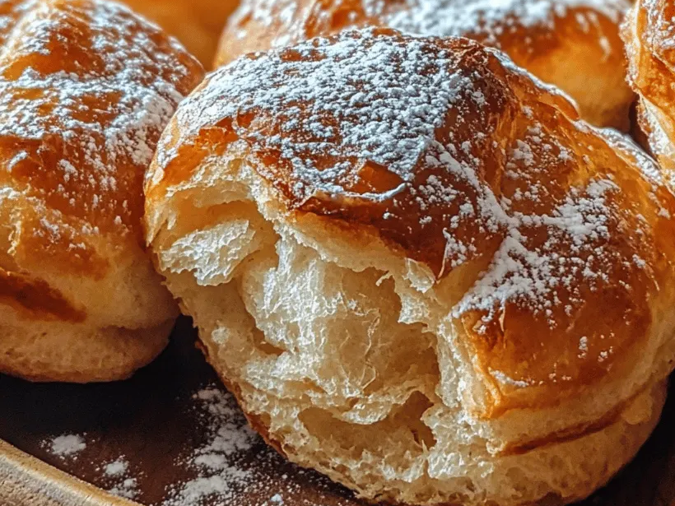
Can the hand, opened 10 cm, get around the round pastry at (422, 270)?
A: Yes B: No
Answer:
A
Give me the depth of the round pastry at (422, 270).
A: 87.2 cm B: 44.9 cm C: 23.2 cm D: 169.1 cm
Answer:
C
